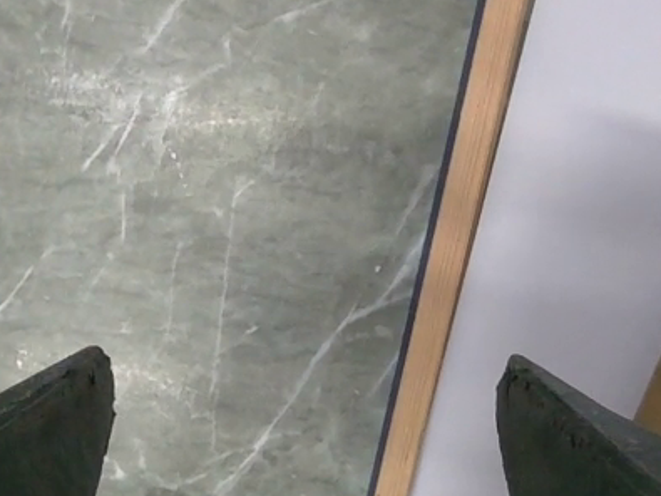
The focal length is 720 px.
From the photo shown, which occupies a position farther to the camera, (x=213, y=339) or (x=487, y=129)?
(x=213, y=339)

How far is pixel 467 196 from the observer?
1.000ft

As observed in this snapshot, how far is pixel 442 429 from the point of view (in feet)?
1.097

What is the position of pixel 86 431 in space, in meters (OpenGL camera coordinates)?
(-0.045, -0.033, -0.130)

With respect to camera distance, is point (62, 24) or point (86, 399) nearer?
point (86, 399)

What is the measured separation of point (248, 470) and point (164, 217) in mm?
123

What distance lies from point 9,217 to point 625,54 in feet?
0.908

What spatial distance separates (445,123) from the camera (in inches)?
12.50

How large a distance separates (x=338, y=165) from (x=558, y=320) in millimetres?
123

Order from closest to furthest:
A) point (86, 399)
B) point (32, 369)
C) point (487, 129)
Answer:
1. point (86, 399)
2. point (487, 129)
3. point (32, 369)

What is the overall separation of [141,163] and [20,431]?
22.3cm

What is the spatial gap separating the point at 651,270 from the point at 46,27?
28.6 centimetres

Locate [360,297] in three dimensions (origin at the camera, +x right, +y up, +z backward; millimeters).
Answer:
(14, -22, -326)

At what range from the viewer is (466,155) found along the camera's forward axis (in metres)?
0.303

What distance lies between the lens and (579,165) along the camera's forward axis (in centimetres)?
32.1

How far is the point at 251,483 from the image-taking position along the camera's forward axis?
33.5 cm

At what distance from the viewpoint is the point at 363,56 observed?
0.312m

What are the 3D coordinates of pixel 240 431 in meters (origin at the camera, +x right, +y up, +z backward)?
(-0.042, -0.085, -0.332)

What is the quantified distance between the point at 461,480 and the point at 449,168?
0.148 m

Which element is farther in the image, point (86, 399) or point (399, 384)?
point (399, 384)

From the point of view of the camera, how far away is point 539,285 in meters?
0.328

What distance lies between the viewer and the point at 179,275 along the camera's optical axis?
32.1 centimetres

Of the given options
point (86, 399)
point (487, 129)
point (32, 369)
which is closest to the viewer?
point (86, 399)
